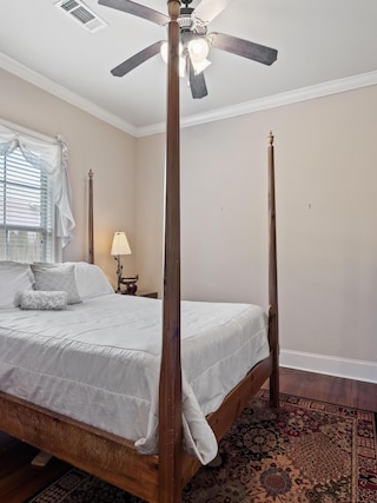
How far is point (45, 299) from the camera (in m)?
2.350
